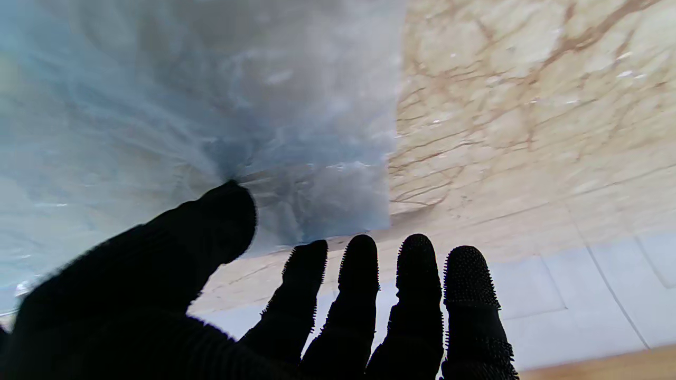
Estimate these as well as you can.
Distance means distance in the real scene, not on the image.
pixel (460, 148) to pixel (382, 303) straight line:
11.2 inches
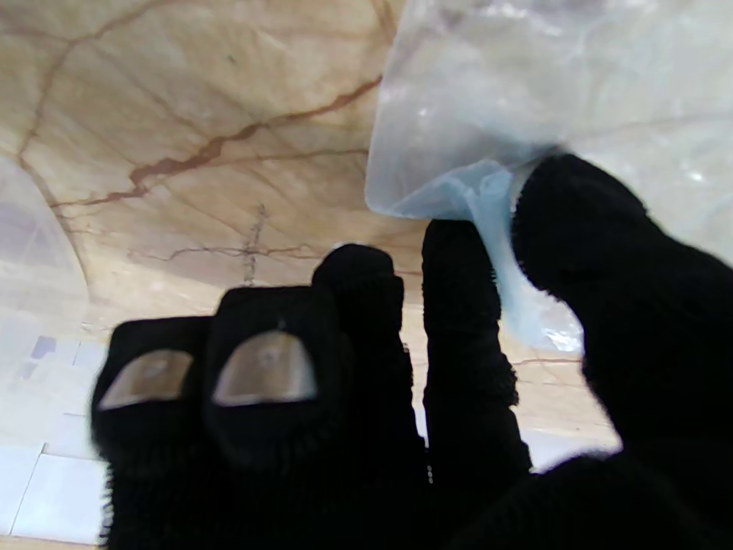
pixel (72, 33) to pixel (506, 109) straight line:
3.4 inches
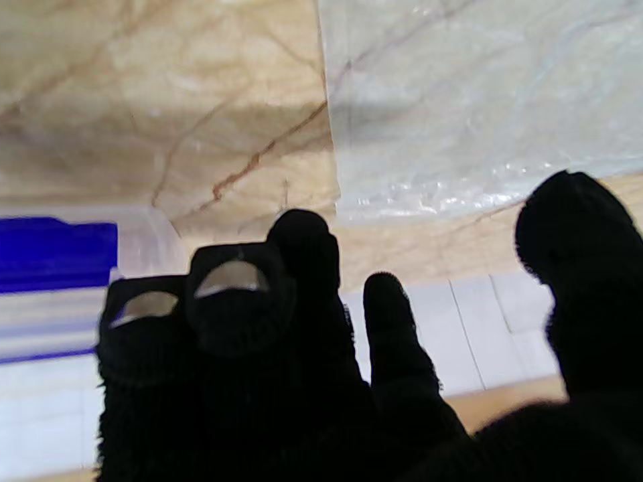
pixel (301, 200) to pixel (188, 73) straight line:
3.8 inches
